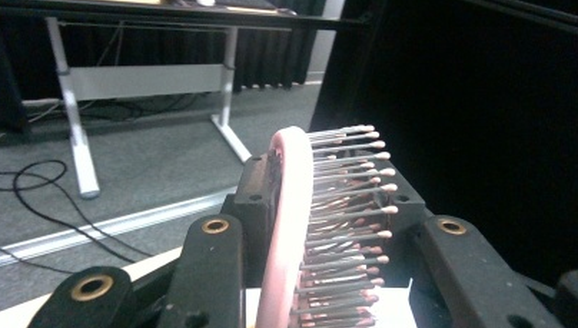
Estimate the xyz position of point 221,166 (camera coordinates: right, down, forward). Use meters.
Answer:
(-0.349, 0.015, 1.592)

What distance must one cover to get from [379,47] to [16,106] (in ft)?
4.967

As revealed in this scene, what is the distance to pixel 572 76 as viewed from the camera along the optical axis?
88.1 centimetres

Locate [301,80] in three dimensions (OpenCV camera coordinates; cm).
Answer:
(10.2, -70.4, 264.2)

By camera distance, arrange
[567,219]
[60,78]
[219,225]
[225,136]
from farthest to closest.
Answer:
[225,136] → [60,78] → [567,219] → [219,225]

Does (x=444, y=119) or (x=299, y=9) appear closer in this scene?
(x=444, y=119)

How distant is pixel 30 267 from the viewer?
994 millimetres

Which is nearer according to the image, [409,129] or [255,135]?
[409,129]

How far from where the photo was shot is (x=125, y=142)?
1.596m

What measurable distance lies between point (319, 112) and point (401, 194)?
4.823ft

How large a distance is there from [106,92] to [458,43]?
4.935 feet

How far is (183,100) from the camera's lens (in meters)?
2.050

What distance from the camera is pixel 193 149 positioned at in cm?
166.2

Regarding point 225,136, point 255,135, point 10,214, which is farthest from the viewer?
point 255,135

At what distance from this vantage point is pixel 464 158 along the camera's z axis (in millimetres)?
1169

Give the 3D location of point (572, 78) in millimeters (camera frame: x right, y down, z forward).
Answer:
(801, -242, 880)

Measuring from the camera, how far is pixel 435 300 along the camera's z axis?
6.8cm

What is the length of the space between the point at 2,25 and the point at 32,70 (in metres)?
0.217

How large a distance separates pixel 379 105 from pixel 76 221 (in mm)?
1382

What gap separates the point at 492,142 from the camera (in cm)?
106.8

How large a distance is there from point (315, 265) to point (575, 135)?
3.696ft

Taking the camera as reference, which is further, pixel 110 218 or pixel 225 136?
pixel 225 136

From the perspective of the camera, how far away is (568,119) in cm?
88.5
